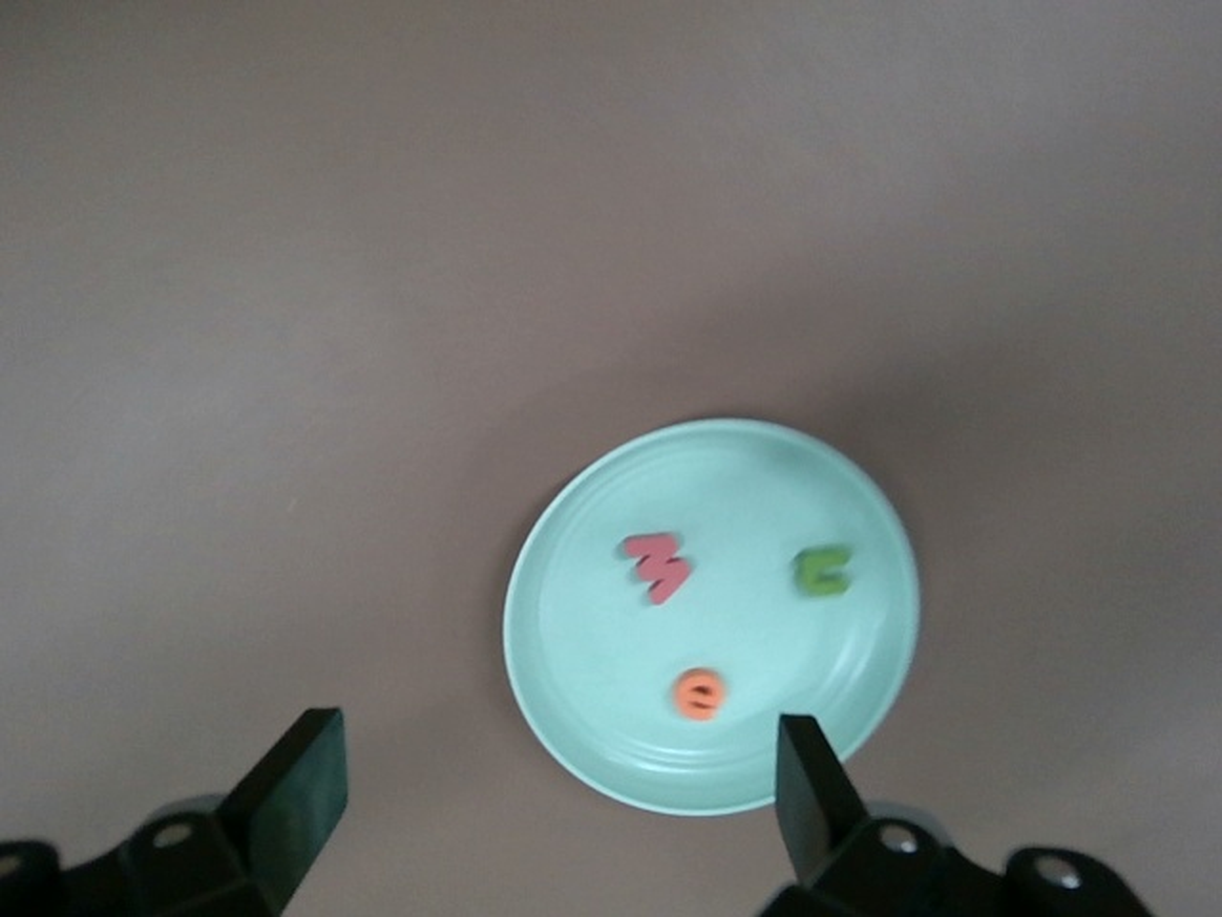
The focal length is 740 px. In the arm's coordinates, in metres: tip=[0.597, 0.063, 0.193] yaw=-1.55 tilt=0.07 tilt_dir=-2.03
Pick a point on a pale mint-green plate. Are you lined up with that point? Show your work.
Pale mint-green plate: pixel (573, 688)
Where the gripper would land: (563, 531)
Gap right in the picture ≈ 0.002 m
Gap up in the picture ≈ -0.083 m
Picture right, in the arm's axes = (cos(yaw), sin(yaw)) = (cos(-1.55), sin(-1.55)) = (0.021, -1.000)
Picture up, in the arm's axes = (-sin(yaw), cos(yaw)) = (1.000, 0.021)
Move = gap right × picture right + gap up × picture up = 0.002 × (0.021, -1.000) + (-0.083) × (1.000, 0.021) = (-0.083, -0.004) m
New position = tip + move = (0.597, 0.063) + (-0.083, -0.004) = (0.514, 0.059) m
Length of the move = √((-0.083)² + (-0.004)²) = 0.083 m
Lined up (within 0.02 m)? 0.083 ≥ 0.02, so no
